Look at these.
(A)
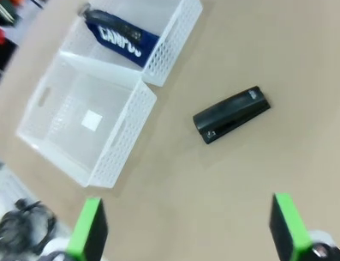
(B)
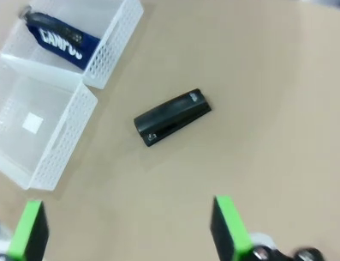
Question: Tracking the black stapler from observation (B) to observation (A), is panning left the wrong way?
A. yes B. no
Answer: A.

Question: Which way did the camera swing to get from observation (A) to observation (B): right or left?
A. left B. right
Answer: B.

